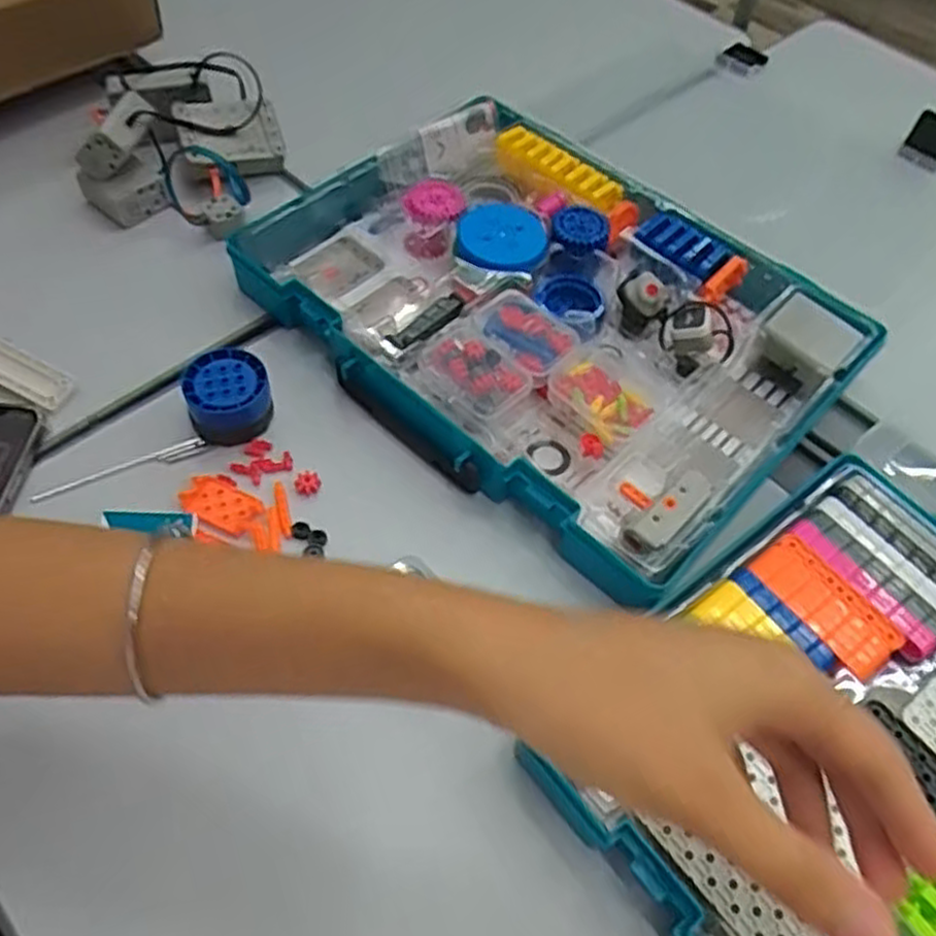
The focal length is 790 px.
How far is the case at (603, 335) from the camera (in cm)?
52.7
